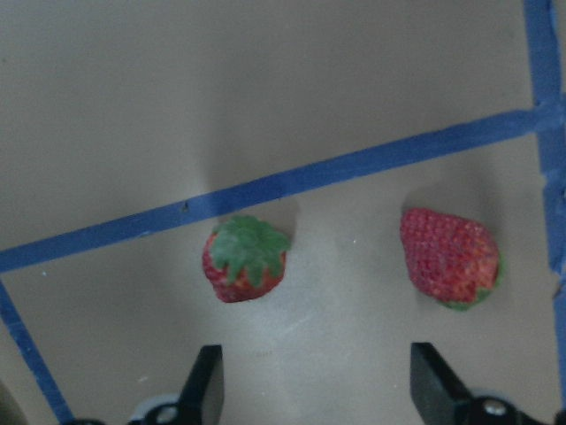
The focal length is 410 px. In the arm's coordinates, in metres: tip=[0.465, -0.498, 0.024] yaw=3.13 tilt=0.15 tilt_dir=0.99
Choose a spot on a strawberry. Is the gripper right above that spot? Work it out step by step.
Strawberry: at (244, 252)
Going straight down, the gripper lands at: (316, 337)
Error right in the picture ≈ -0.025 m
Error up in the picture ≈ 0.048 m
Picture right, in the arm's axes = (cos(yaw), sin(yaw)) = (cos(3.13), sin(3.13)) = (-1.000, 0.012)
Picture up, in the arm's axes = (-sin(yaw), cos(yaw)) = (-0.012, -1.000)
Move = error right × picture right + error up × picture up = -0.025 × (-1.000, 0.012) + 0.048 × (-0.012, -1.000) = (0.024, -0.048) m
Goal = tip + move = (0.465, -0.498) + (0.024, -0.048) = (0.489, -0.546) m
Length of the move = √(0.024² + (-0.048)²) = 0.054 m
Lined up (within 0.02 m)? 0.054 ≥ 0.02, so no
